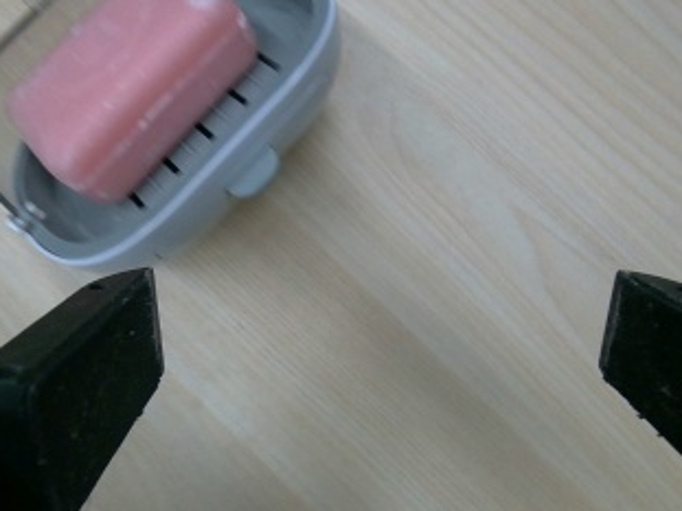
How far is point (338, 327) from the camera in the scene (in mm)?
201

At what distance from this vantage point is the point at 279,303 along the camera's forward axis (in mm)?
201

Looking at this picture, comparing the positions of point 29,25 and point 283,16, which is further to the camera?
point 29,25

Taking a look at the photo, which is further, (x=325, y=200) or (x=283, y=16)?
(x=325, y=200)

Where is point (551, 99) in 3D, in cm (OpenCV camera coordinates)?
(9.3, -6.9, 20.9)

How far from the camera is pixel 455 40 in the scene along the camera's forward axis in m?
0.210

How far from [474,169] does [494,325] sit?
6.7cm

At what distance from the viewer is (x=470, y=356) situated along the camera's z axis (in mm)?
201

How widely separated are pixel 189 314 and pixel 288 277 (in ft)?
0.145

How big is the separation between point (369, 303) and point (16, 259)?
150 millimetres

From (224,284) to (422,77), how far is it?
12.4 cm

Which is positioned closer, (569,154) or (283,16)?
(283,16)

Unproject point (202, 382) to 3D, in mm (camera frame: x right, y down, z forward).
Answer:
(-57, 53, 198)

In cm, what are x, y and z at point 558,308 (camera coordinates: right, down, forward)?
(9.2, 2.2, 20.3)

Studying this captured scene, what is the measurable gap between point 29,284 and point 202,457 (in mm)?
103

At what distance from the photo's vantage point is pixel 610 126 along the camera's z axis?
0.209 m

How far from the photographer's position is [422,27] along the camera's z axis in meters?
0.211

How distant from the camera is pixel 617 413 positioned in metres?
0.200

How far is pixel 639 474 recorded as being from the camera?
0.650 ft

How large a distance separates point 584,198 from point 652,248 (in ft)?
0.119

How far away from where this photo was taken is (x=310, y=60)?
16.4 centimetres
